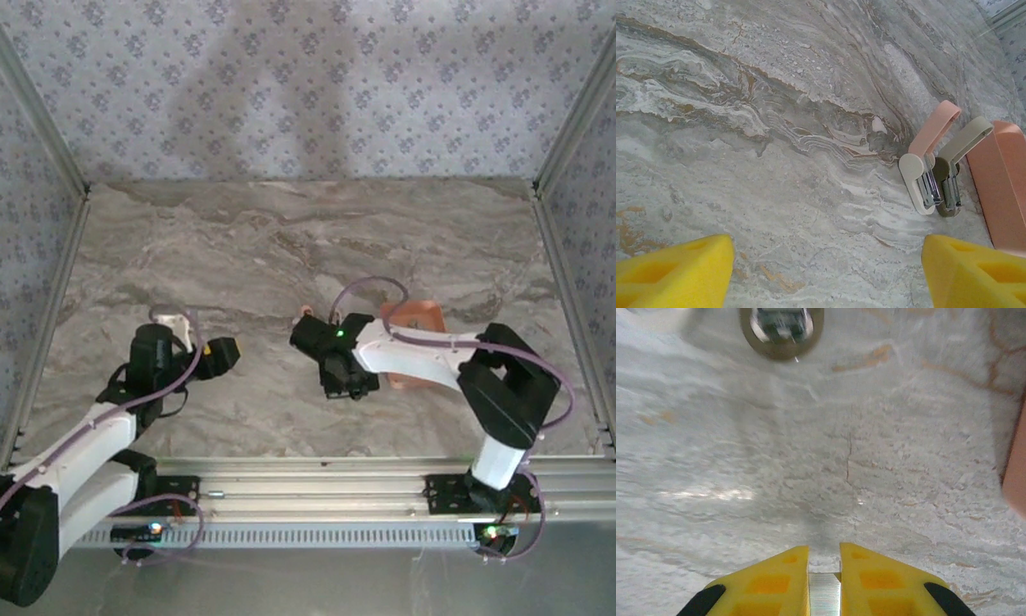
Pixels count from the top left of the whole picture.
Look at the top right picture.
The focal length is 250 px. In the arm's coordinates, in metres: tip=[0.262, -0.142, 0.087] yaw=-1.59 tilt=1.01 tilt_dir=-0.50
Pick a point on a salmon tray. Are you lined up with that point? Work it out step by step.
Salmon tray: pixel (1000, 186)
Going straight down, the gripper lands at: (753, 253)
Gap right in the picture ≈ 0.301 m
Gap up in the picture ≈ 0.083 m
Picture right, in the arm's axes = (cos(yaw), sin(yaw)) = (cos(-1.59), sin(-1.59)) = (-0.019, -1.000)
Picture up, in the arm's axes = (-sin(yaw), cos(yaw)) = (1.000, -0.019)
Move = gap right × picture right + gap up × picture up = 0.301 × (-0.019, -1.000) + 0.083 × (1.000, -0.019) = (0.077, -0.303) m
Target = tip + move = (0.262, -0.142) + (0.077, -0.303) = (0.339, -0.445) m
Length of the move = √(0.077² + (-0.303)²) = 0.313 m
Lined up (within 0.02 m)? 0.313 ≥ 0.02, so no
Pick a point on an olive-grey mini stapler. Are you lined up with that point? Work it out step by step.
Olive-grey mini stapler: pixel (955, 168)
Going straight down, the gripper lands at: (753, 253)
Gap right in the picture ≈ 0.210 m
Gap up in the picture ≈ 0.090 m
Picture right, in the arm's axes = (cos(yaw), sin(yaw)) = (cos(-1.59), sin(-1.59)) = (-0.019, -1.000)
Picture up, in the arm's axes = (-sin(yaw), cos(yaw)) = (1.000, -0.019)
Move = gap right × picture right + gap up × picture up = 0.210 × (-0.019, -1.000) + 0.090 × (1.000, -0.019) = (0.086, -0.212) m
Target = tip + move = (0.262, -0.142) + (0.086, -0.212) = (0.348, -0.354) m
Length of the move = √(0.086² + (-0.212)²) = 0.229 m
Lined up (within 0.02 m)? 0.229 ≥ 0.02, so no
